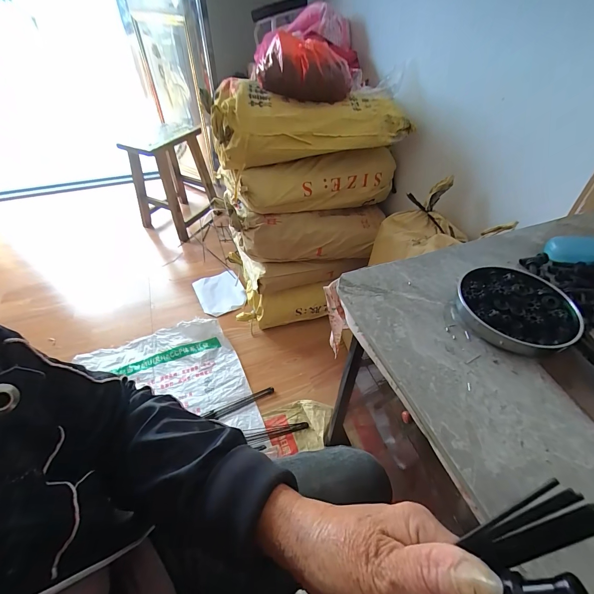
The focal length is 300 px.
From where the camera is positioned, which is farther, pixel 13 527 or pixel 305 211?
pixel 305 211

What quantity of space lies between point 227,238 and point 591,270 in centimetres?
179.5

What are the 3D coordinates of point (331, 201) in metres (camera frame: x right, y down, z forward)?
(0.135, -0.371, 1.164)

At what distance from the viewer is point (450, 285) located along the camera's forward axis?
45.2 cm

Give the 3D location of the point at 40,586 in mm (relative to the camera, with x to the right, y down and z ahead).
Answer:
(-135, 152, 159)

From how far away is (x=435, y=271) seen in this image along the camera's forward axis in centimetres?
47.8

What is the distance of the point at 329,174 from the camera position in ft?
3.63

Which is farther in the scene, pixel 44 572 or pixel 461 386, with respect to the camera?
pixel 461 386

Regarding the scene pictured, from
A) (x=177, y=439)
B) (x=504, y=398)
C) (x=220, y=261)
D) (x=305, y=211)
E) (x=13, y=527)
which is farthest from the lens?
(x=220, y=261)

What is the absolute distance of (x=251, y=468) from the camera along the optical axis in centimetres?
22.1

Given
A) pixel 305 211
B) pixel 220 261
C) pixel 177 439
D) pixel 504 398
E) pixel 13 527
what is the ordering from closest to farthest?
pixel 13 527, pixel 177 439, pixel 504 398, pixel 305 211, pixel 220 261

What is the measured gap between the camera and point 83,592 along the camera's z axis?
18.4 centimetres

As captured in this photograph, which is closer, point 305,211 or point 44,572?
point 44,572

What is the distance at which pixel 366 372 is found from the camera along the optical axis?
1195 mm

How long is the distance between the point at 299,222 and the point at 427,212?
46.3cm

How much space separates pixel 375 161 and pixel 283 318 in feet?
2.41

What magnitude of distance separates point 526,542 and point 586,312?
409 mm

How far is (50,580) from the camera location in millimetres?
164

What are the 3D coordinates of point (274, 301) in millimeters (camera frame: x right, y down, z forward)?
(-95, 20, 1289)

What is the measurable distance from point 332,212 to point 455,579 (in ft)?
4.01

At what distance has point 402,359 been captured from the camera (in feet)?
1.17

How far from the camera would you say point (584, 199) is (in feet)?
2.20

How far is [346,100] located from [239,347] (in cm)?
106.4
